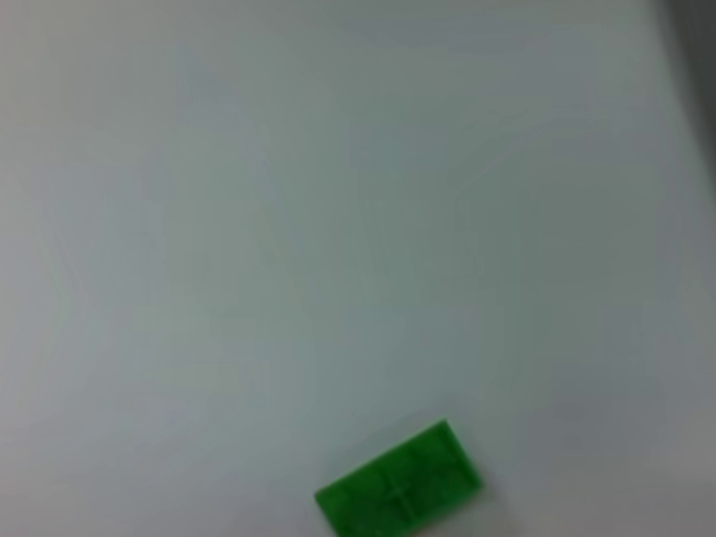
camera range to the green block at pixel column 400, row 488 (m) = 0.206
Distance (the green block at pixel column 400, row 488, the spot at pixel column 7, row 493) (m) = 0.082
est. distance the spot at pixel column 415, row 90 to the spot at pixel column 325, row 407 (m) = 0.081
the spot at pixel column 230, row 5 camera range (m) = 0.247
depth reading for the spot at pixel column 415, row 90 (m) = 0.242
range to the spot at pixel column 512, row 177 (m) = 0.236
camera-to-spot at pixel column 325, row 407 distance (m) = 0.216
